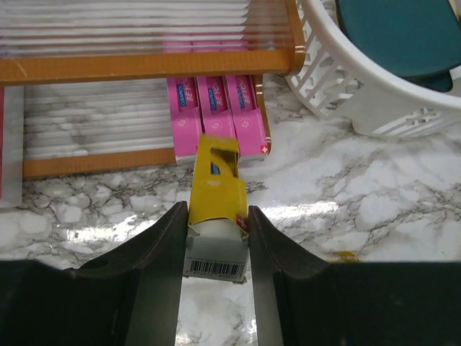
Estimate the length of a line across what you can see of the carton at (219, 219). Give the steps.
Physical size ≈ 8.2 cm
Endpoints: (214, 278), (227, 138)
Size in pixels = √((227 − 214)² + (278 − 138)²) = 141 px
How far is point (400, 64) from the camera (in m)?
0.379
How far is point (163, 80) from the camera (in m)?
0.408
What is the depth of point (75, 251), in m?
0.344
